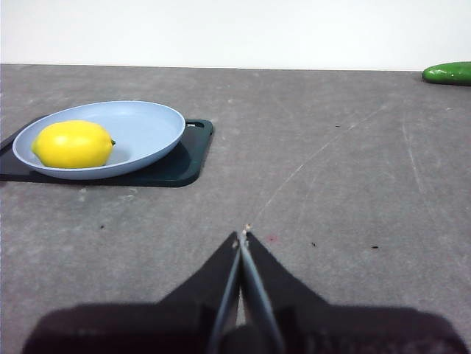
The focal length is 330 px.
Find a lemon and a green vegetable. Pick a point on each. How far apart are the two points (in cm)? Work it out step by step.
Lemon: pixel (69, 144), depth ≈ 33.6 cm
Green vegetable: pixel (449, 73), depth ≈ 61.8 cm
Offset in the image plane ≈ 58.1 cm
Depth offset = 61.8 - 33.6 = 28.2 cm
Straight-line distance = √(offset in the image plane² + depth offset²) = √(58.1² + 28.2²) = 64.6 cm
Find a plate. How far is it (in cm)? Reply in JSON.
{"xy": [146, 129], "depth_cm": 45.7}
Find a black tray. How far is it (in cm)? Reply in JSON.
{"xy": [177, 169], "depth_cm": 38.0}
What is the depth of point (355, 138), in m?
0.455
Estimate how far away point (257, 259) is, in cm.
10.4
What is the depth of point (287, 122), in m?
0.501
